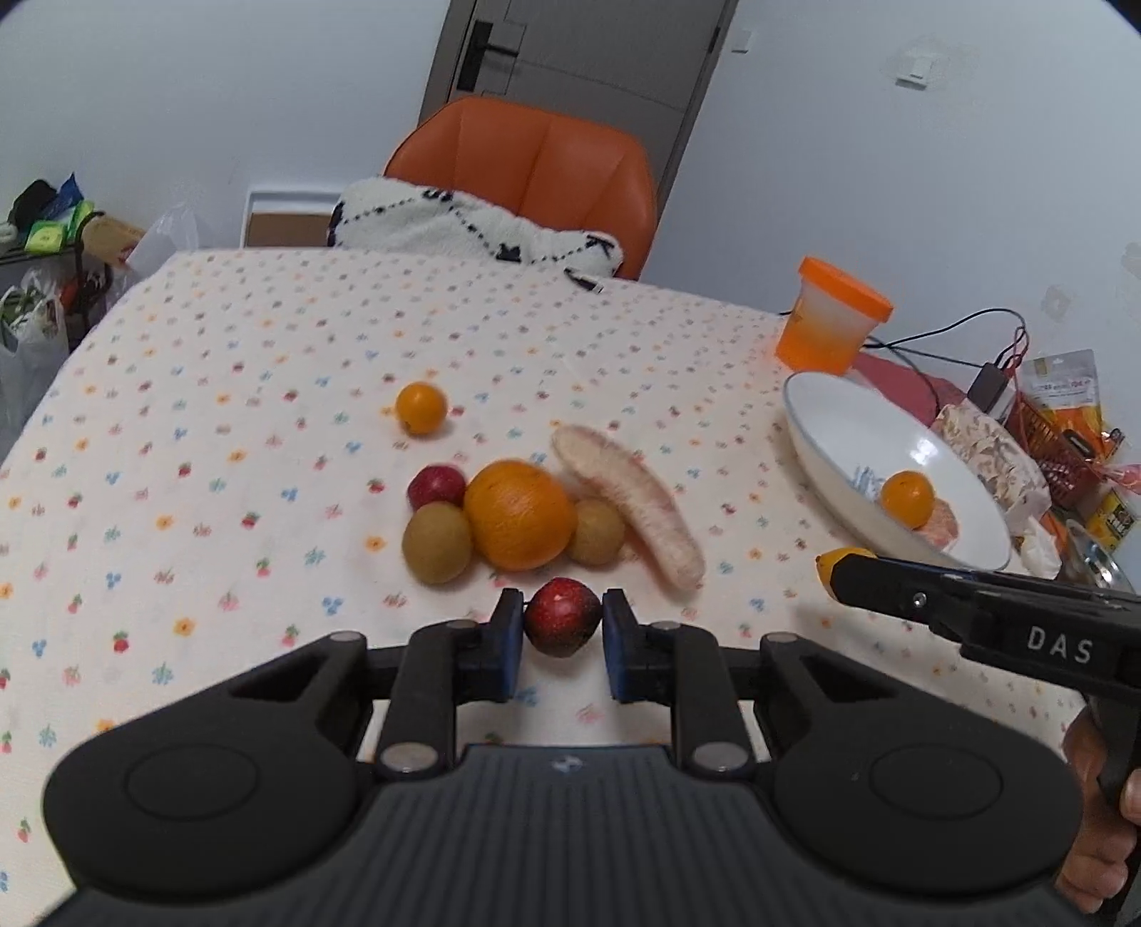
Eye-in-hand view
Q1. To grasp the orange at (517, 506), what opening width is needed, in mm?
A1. 38 millimeters.

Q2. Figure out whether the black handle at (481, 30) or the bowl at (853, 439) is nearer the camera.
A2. The bowl.

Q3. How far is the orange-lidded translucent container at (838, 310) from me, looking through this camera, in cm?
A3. 43.2 centimeters.

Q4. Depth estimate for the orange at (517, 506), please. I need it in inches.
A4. 7.4 inches.

